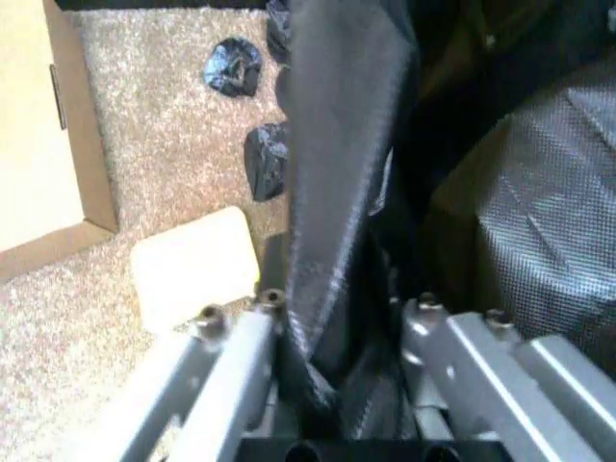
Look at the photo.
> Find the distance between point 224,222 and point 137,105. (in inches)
Straight-line distance, point 224,222 to point 137,105: 5.8 inches.
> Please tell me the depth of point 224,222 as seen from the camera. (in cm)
Measured from the camera, point 224,222 is 30.7 centimetres away.
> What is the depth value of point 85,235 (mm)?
Measured from the camera, point 85,235 is 291 millimetres away.
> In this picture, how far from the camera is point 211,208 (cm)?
Point 211,208 appears at a camera distance of 33.2 centimetres.
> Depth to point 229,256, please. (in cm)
The camera sees point 229,256 at a depth of 30.3 centimetres.
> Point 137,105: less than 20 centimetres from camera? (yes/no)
no
